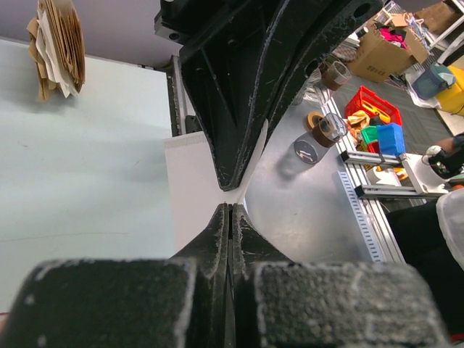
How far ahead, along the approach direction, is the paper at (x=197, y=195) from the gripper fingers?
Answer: About 1.2 inches.
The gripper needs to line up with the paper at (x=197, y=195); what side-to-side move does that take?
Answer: Best guess: 0.9 inches left.
